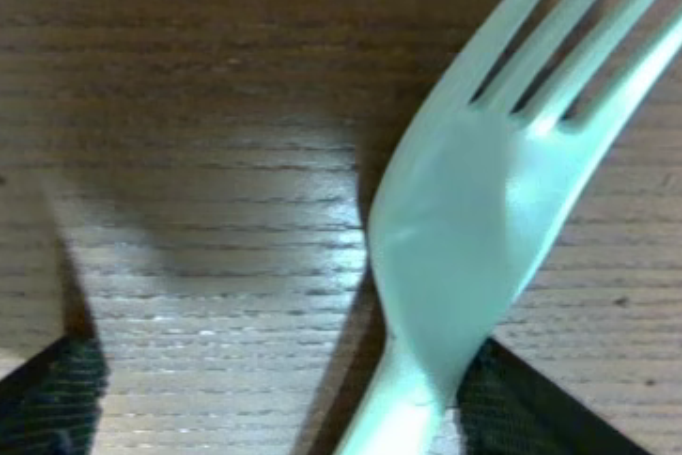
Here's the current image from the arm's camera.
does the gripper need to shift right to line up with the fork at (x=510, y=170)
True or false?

true

